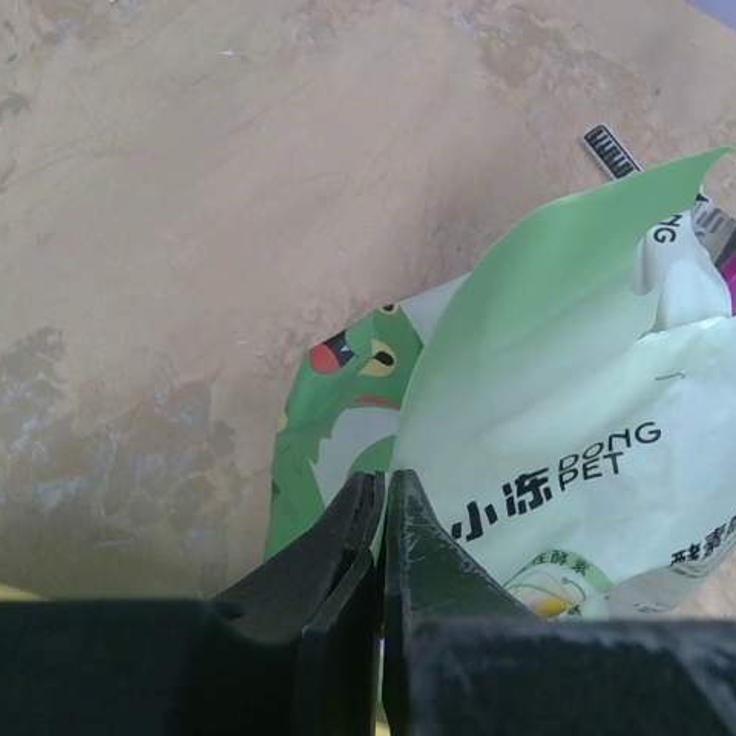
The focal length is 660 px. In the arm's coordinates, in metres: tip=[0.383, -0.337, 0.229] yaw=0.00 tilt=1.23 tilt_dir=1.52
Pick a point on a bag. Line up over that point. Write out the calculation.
Bag: at (600, 420)
Spot straight below the gripper: (337, 576)
Gap right in the picture ≈ 0.057 m
Gap up in the picture ≈ 0.022 m
Picture right, in the arm's axes = (cos(yaw), sin(yaw)) = (cos(0.00), sin(0.00)) = (1.000, 0.000)
Picture up, in the arm's axes = (-sin(yaw), cos(yaw)) = (0.000, 1.000)
Move = gap right × picture right + gap up × picture up = 0.057 × (1.000, 0.000) + 0.022 × (0.000, 1.000) = (0.057, 0.022) m
New position = tip + move = (0.383, -0.337) + (0.057, 0.022) = (0.440, -0.315) m
Distance to move = √(0.057² + 0.022²) = 0.061 m
Lined up before moving (within 0.02 m)? 0.061 ≥ 0.02, so no
